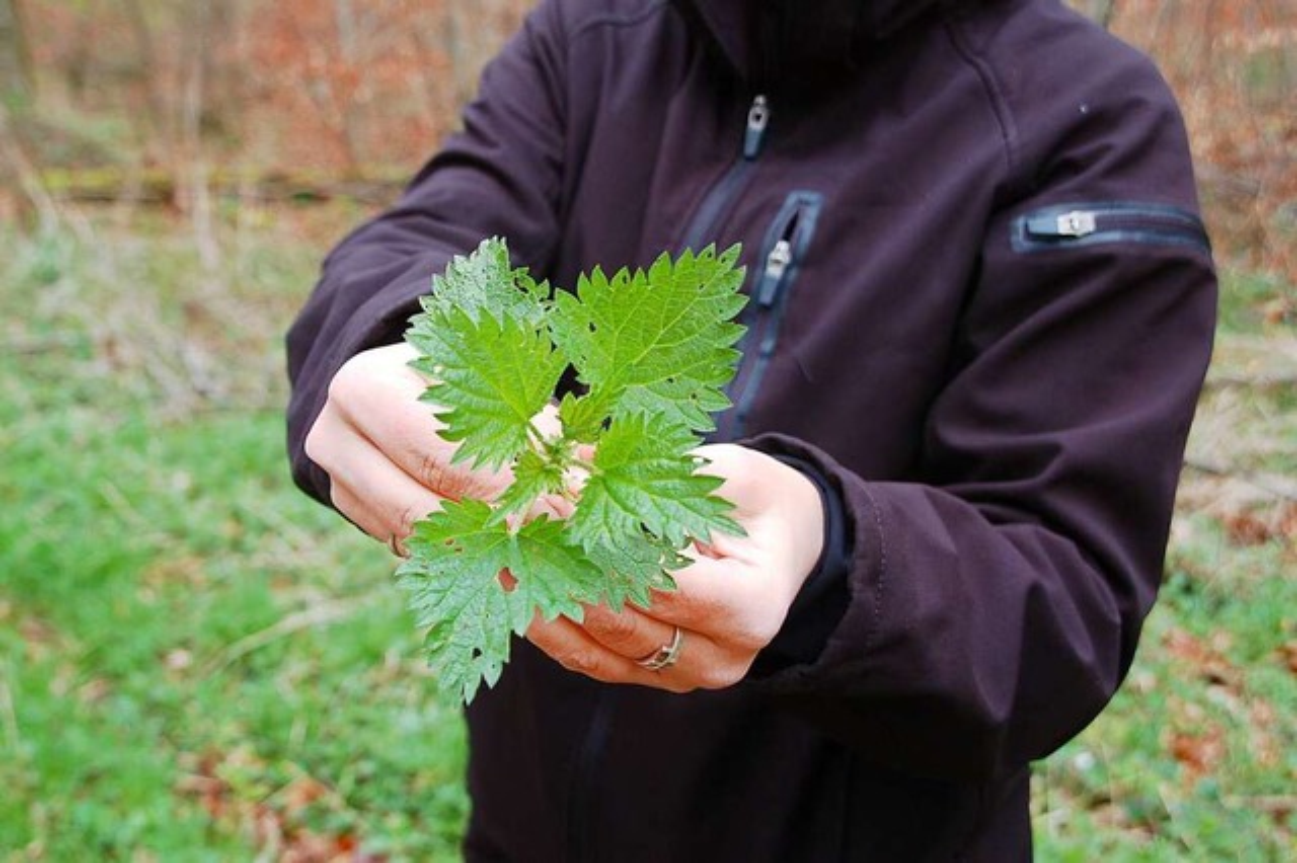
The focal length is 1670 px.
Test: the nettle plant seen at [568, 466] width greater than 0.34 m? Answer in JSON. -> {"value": false}
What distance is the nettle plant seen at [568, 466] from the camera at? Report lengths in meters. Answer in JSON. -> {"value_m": 0.674}
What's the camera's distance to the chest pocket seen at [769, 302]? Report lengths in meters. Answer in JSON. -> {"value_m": 0.898}
